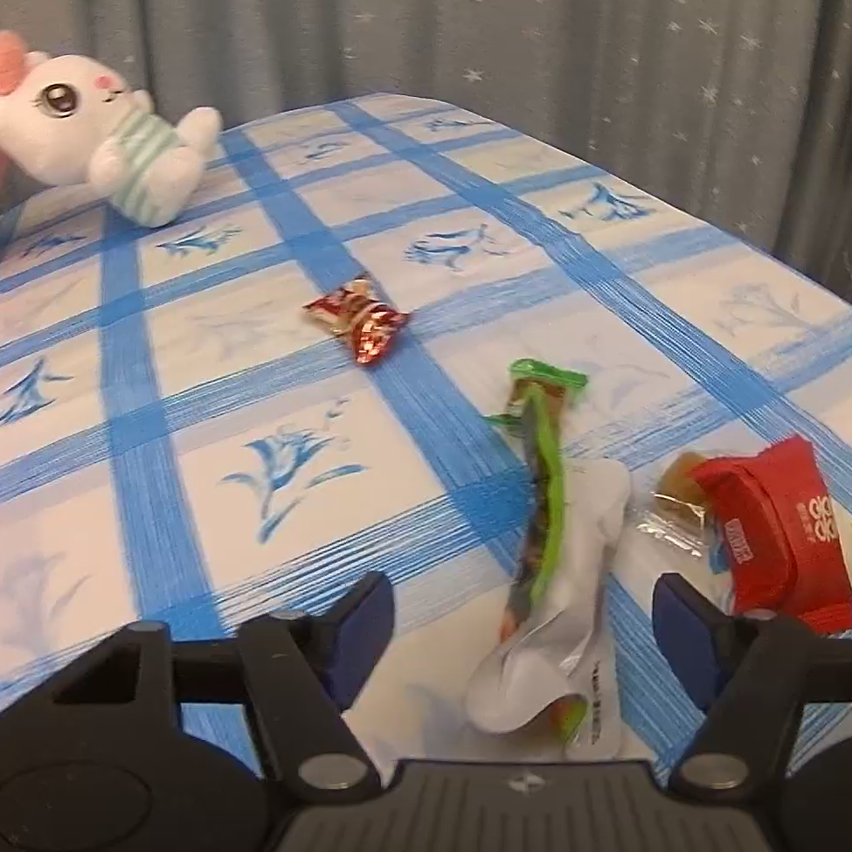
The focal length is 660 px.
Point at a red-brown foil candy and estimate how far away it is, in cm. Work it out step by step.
Position in the image: (359, 320)
Edges: (338, 337), (376, 297)
Apparent size = √((376 − 338)² + (337 − 297)²) = 55 px
Real size ≈ 2.5 cm
Distance = focal length × real size ÷ apparent size = 660 × 2.5 ÷ 55 = 30.0 cm
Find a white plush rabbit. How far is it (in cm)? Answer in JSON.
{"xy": [106, 128], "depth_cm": 32.2}
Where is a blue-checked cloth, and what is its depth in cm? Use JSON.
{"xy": [149, 416], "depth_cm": 24.5}
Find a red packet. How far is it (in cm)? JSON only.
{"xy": [783, 538], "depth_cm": 17.5}
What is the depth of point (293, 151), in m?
0.49
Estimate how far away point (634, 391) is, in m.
0.26
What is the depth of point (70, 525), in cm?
20.0
